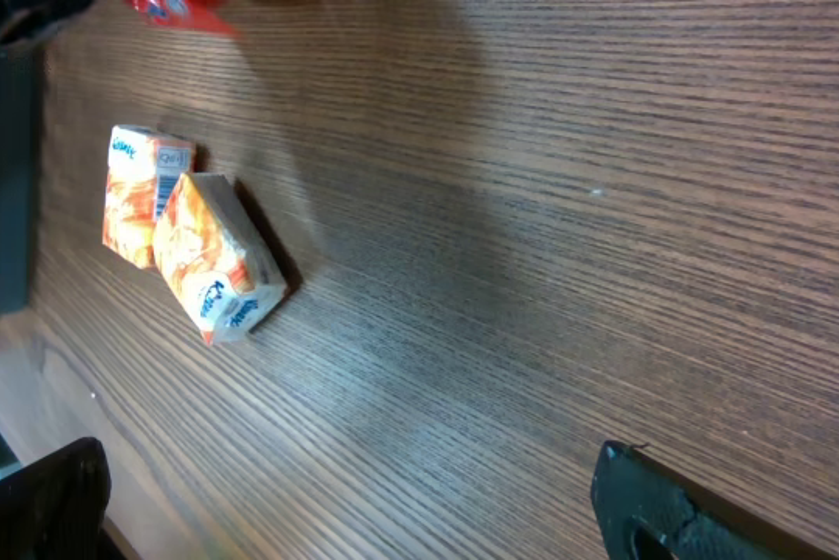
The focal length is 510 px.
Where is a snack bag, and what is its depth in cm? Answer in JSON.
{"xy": [216, 263], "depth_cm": 23.0}
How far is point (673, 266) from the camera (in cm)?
14.3
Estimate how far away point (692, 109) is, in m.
0.136
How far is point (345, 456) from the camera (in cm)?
23.3
